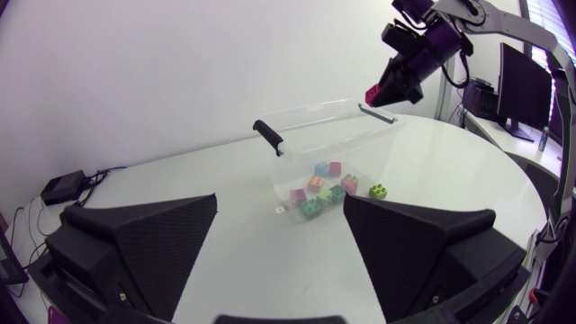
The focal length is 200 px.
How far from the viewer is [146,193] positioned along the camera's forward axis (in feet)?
1.578

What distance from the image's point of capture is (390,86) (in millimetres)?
278

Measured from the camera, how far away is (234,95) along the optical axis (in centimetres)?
66.6

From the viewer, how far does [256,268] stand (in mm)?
300

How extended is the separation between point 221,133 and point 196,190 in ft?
0.884

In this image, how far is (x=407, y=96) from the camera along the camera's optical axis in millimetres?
248

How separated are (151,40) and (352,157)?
0.643 m

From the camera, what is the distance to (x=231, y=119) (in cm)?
69.9

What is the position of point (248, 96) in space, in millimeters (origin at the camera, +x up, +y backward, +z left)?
(173, -686, 106)

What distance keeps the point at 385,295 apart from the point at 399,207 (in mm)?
38

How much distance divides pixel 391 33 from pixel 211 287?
48.2 centimetres

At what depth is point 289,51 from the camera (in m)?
0.662

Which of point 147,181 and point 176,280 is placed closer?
point 176,280

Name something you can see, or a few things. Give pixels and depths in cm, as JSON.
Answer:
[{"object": "green brick", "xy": [378, 191], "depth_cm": 42.1}, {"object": "container", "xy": [306, 112], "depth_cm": 46.5}]

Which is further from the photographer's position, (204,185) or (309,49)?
(309,49)

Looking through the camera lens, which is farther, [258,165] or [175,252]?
[258,165]

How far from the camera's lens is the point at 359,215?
8.9 cm

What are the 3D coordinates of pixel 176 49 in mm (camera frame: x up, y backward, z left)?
(301, -525, 319)
